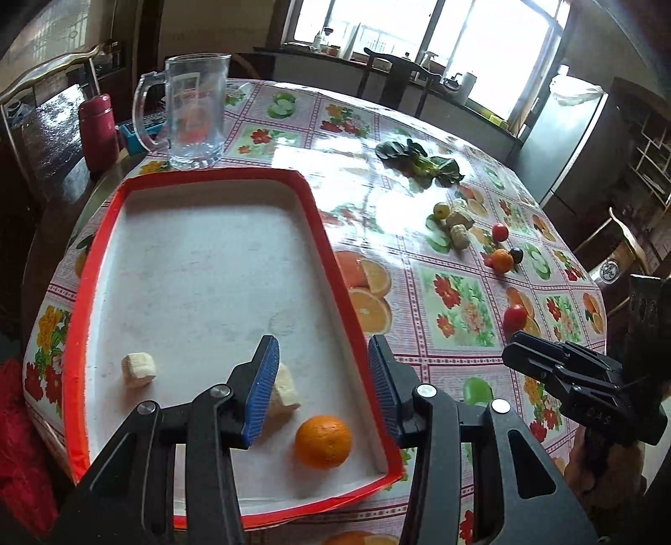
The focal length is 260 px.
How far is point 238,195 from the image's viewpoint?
0.856 ft

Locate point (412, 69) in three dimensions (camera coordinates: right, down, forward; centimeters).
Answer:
(51.4, -116.9, 105.9)

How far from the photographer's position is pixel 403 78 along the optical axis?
1103 mm

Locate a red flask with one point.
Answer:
(99, 130)

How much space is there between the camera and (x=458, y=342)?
0.717ft

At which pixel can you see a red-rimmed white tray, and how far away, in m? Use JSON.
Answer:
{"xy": [105, 235], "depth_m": 0.172}

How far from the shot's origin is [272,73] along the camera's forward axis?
121.4 centimetres

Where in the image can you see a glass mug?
[195,113]

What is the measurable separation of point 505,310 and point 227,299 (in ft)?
1.037

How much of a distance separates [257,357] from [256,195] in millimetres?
212

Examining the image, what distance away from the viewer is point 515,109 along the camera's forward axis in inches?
46.45

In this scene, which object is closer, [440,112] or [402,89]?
[402,89]

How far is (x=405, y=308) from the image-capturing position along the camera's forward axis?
0.755 feet

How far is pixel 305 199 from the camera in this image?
260 mm

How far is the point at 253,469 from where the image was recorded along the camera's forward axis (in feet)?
0.402

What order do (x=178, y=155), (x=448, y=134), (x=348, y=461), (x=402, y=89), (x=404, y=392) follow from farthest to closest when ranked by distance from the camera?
(x=402, y=89) > (x=448, y=134) > (x=178, y=155) > (x=348, y=461) > (x=404, y=392)

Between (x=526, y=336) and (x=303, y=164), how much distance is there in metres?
0.340

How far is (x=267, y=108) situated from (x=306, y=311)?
1.284 feet

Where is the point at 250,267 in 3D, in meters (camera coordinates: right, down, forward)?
(-0.062, -0.006, 0.215)

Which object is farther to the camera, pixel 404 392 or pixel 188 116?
pixel 188 116
